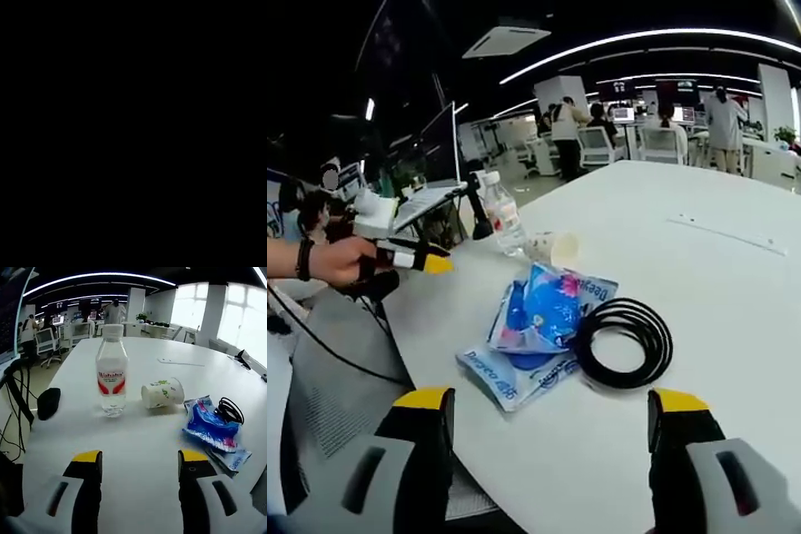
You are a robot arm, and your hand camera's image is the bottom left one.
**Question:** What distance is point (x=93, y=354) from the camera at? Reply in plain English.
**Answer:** Point (x=93, y=354) lies at roughly 20.8 in from the camera.

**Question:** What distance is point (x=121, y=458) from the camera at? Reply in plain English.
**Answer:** Point (x=121, y=458) lies at roughly 7.1 in from the camera.

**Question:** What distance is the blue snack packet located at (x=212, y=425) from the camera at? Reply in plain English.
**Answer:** The blue snack packet located at (x=212, y=425) lies at roughly 7.7 in from the camera.

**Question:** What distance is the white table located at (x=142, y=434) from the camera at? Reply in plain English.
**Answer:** The white table located at (x=142, y=434) lies at roughly 8.7 in from the camera.

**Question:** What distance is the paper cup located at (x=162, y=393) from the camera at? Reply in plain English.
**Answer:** The paper cup located at (x=162, y=393) lies at roughly 9.4 in from the camera.

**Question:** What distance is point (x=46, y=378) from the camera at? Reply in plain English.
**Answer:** Point (x=46, y=378) lies at roughly 69.7 in from the camera.

